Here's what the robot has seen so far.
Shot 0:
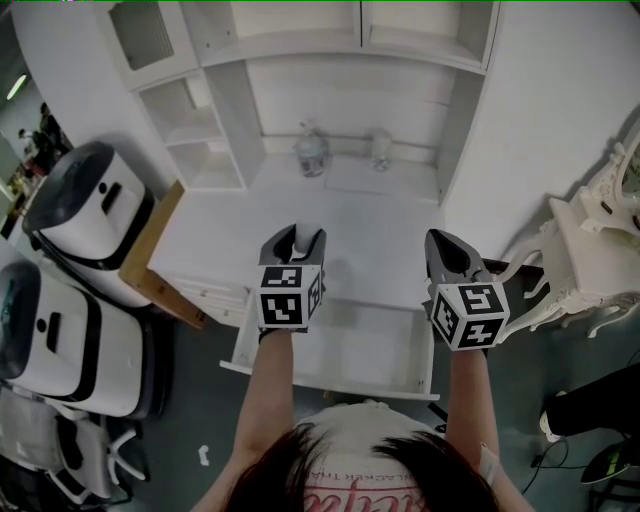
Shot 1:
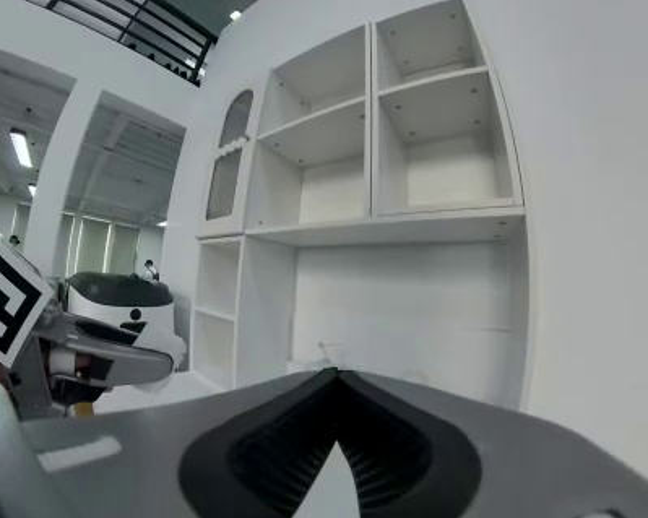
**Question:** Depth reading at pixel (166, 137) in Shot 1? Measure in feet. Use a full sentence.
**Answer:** The estimated depth of pixel (166, 137) in Shot 1 from the camera is 6.8 ft.

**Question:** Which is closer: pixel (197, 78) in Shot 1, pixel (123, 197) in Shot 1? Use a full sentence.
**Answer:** Of the two, pixel (197, 78) in Shot 1 and pixel (123, 197) in Shot 1, the one nearest the camera is pixel (197, 78) in Shot 1.

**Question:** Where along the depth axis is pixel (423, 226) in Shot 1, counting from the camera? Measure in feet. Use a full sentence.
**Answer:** The distance from the camera to pixel (423, 226) in Shot 1 is 1.5 ft.

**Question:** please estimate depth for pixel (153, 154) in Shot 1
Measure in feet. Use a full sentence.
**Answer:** Judging by eye, pixel (153, 154) in Shot 1 is 7.9 ft from the camera.

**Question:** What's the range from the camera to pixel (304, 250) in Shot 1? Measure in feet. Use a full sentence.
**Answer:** The camera sees pixel (304, 250) in Shot 1 at a depth of 2.9 ft.

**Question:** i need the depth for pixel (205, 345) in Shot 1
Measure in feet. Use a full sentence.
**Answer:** Relative to the camera, pixel (205, 345) in Shot 1 sits at a depth of 2.8 ft.

